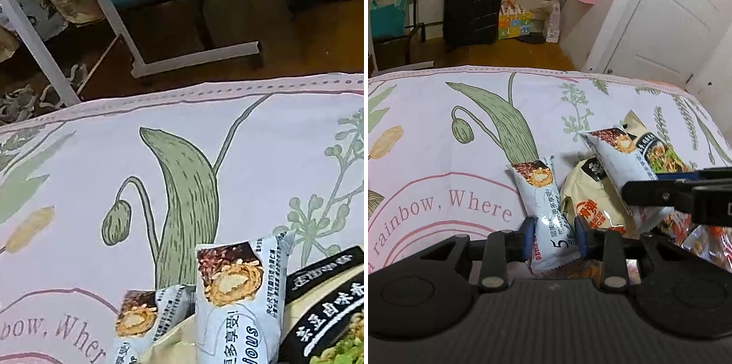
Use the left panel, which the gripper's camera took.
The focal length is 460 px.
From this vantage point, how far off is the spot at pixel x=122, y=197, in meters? 0.336 m
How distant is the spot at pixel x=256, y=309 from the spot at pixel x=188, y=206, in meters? 0.163 m
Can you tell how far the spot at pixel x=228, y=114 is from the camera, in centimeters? 35.4 cm
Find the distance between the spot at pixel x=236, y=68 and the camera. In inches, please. 48.9 in
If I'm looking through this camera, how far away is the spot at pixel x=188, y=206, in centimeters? 30.0 cm
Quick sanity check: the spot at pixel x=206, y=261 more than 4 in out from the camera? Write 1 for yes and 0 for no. 1
